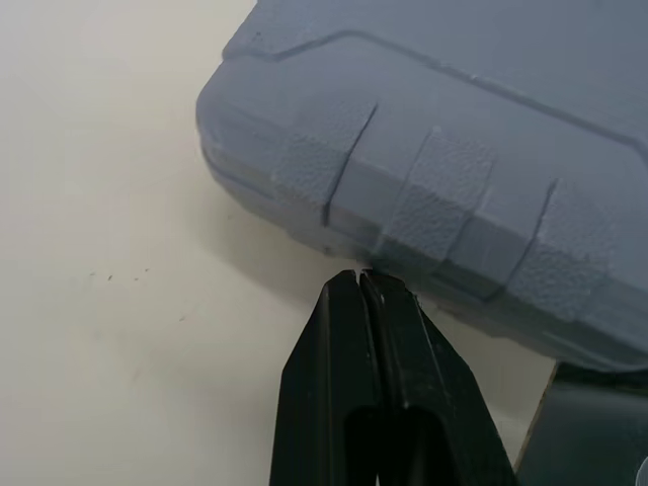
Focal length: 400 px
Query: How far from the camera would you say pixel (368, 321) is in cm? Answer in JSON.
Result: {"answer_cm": 6.8}
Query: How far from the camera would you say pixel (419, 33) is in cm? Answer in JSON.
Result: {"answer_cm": 7.8}
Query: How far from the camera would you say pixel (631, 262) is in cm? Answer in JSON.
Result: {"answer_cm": 6.5}
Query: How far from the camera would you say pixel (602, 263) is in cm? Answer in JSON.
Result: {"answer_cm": 6.5}
